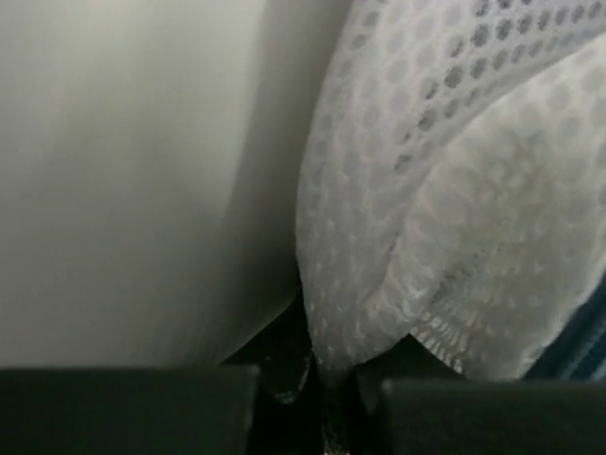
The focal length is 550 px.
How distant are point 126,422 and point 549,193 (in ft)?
0.257

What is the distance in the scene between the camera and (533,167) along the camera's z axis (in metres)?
0.089

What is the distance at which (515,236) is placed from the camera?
96 millimetres

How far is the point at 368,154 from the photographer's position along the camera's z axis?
91 mm

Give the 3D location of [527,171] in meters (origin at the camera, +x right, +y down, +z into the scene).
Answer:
(0.038, -0.010, 0.090)

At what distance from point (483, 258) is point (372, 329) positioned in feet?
0.085

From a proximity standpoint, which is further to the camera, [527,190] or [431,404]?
[527,190]

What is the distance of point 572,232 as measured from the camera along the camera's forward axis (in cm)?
8.8

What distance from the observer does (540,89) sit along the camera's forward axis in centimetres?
8.6

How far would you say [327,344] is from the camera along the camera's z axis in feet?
0.295

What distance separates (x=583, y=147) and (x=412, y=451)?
2.76 inches

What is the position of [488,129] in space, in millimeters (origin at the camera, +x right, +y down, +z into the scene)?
(31, -16, 89)

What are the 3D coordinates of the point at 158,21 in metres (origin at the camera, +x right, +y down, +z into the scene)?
(-0.018, -0.026, 0.068)

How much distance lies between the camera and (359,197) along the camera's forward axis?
92mm

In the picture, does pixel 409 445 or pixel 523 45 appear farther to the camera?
pixel 523 45

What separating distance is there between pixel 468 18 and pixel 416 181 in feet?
0.095

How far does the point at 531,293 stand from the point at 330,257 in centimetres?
3.7

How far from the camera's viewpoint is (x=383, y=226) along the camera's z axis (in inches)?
3.59

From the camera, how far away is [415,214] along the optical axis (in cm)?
9.1

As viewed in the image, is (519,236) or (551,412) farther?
(519,236)
